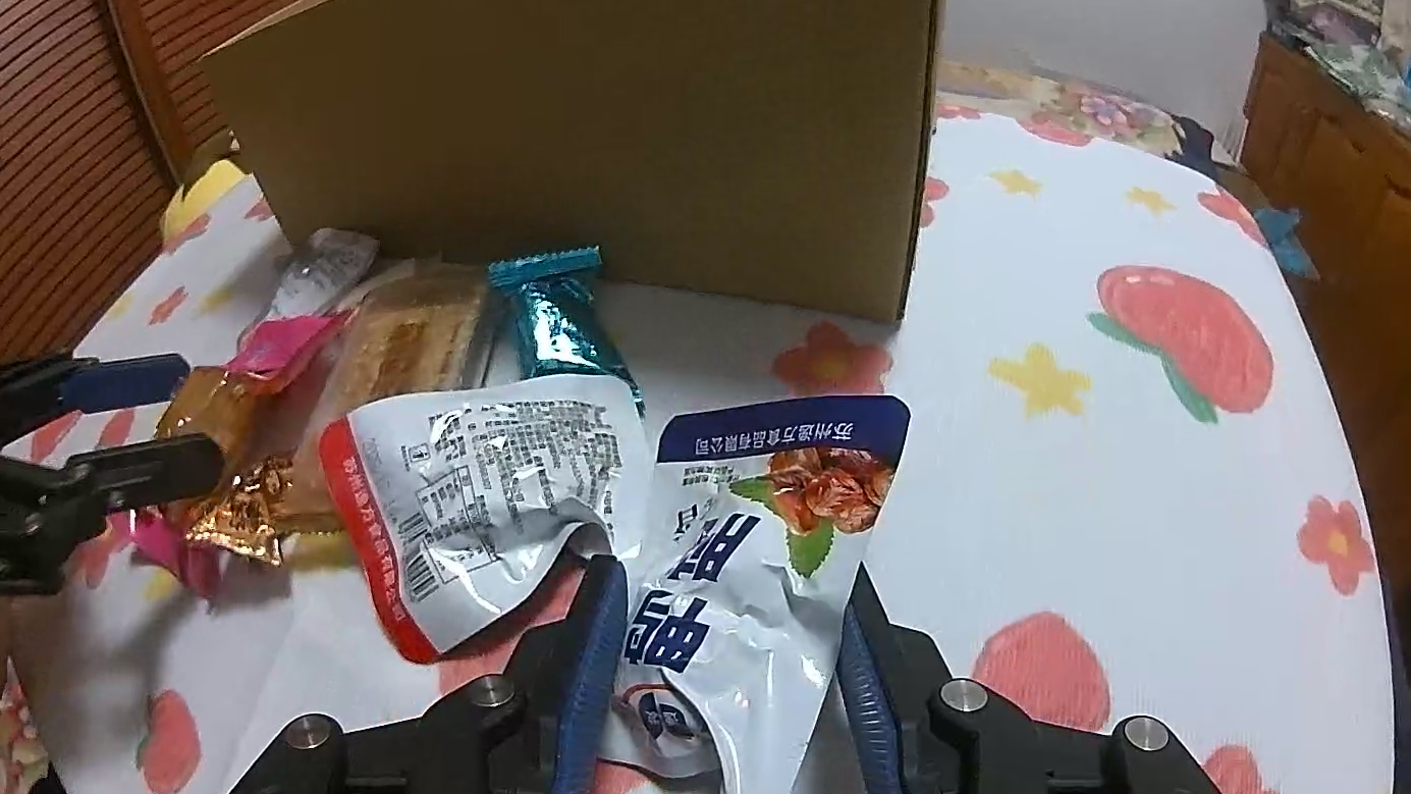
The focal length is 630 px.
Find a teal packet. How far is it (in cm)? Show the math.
Pixel: (563, 339)
Edges: (518, 355), (604, 329)
Apparent size = √((604 - 518)² + (355 - 329)²) = 90 px
Physical size ≈ 2.8 cm
Depth = focal length × physical size / apparent size = 630 × 2.8 / 90 = 19.6 cm
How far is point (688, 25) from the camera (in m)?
0.135
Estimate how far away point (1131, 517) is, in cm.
14.2
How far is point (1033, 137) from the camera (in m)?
0.283
